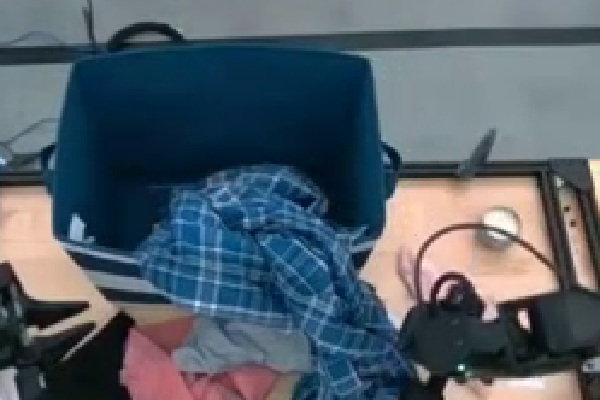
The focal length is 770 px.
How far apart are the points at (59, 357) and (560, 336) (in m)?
0.554
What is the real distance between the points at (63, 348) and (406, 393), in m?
0.402
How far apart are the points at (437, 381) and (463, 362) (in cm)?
12.8
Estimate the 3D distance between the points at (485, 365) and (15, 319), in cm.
52.9
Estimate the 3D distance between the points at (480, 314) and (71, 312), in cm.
49.9
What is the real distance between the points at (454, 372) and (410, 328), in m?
0.078
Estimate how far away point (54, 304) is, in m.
0.908
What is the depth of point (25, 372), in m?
0.844
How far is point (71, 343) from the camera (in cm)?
89.3
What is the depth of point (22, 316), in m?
0.903
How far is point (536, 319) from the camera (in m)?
0.791
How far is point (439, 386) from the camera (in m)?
0.910
